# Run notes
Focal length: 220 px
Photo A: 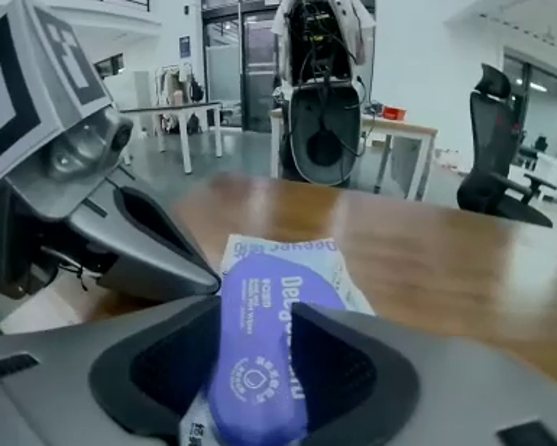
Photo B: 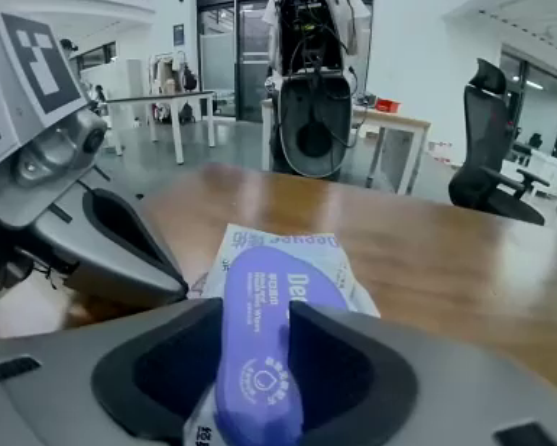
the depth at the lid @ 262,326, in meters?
about 0.11 m
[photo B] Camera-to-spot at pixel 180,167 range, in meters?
about 2.20 m
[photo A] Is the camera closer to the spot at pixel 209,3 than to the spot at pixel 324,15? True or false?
false
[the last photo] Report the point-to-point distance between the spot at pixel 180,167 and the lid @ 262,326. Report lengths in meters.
about 2.43 m
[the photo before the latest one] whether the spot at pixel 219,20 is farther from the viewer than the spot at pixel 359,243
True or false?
true
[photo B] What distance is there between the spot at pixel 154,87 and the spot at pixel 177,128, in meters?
about 2.82 m
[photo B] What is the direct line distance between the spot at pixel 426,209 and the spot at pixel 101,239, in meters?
about 0.35 m
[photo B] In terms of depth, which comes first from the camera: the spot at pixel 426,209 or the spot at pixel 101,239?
the spot at pixel 101,239
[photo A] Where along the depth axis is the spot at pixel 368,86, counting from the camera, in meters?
about 2.99 m
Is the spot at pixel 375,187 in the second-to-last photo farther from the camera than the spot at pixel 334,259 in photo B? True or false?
true
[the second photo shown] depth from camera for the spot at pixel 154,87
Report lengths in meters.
about 3.56 m
